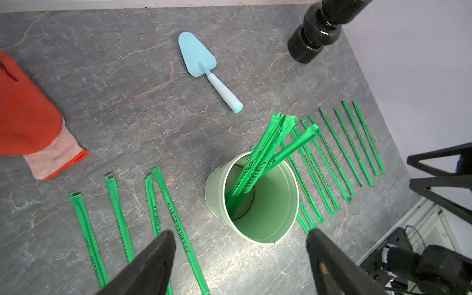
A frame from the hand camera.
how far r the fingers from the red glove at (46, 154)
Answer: 34.9 cm.
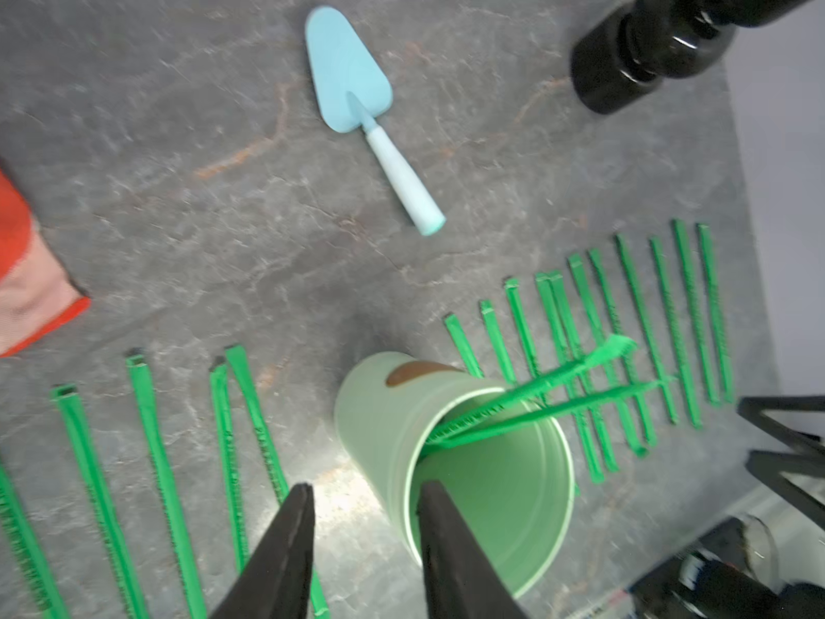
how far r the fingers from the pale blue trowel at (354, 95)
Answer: 32.0 cm.
